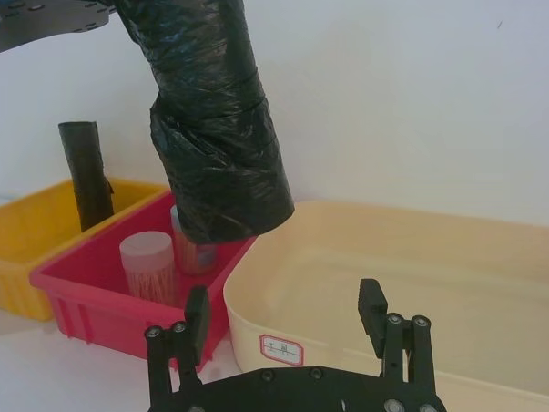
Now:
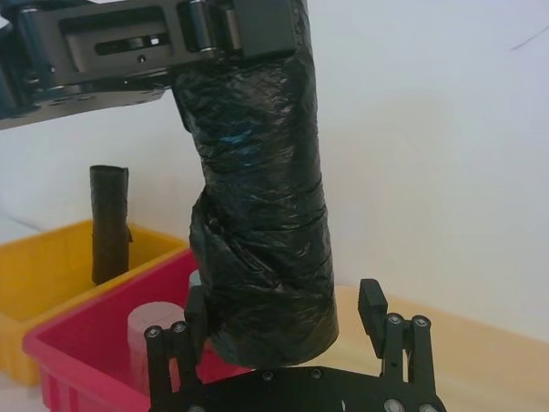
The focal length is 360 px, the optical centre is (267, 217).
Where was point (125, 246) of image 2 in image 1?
[107, 196]
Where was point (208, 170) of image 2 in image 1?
[158, 73]
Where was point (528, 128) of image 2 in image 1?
[456, 26]
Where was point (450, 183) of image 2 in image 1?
[393, 90]
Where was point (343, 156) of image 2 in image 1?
[295, 78]
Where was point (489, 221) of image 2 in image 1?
[431, 120]
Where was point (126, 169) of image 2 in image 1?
[94, 123]
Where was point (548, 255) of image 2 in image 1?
[484, 143]
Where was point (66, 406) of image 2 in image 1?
[79, 326]
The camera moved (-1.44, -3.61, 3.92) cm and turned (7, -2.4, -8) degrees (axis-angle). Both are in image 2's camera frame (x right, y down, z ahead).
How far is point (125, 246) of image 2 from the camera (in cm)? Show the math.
Same point in image 1: (107, 196)
Lens distortion: small
Corrected for the turn = (107, 196) rotated by (-7, 2.4, 8) degrees = (127, 219)
Disparity in y = 219 - 246 = -27 px
Pixels from centre = 219 - 217 = 2 px
Depth = (focal length × move down - pixels from centre × move ahead) / disparity = (360 × (-3.61) - 2 × 3.92) / (-27) = (-1299.6 - 7.84) / (-27) = -1307.44 / (-27) = 48.4 cm
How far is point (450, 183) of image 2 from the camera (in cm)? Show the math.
Same point in image 1: (393, 90)
Lens distortion: small
Corrected for the turn = (393, 90) rotated by (-7, 2.4, 8) degrees = (419, 155)
Disparity in x = 419 - 450 = -31 px
Pixels from centre = 419 - 267 = 152 px
Depth = (focal length × move right - pixels from centre × move ahead) / disparity = (360 × (-1.44) - 152 × 3.92) / (-31) = (-518.4 - 595.84) / (-31) = -1114.24 / (-31) = 35.9 cm
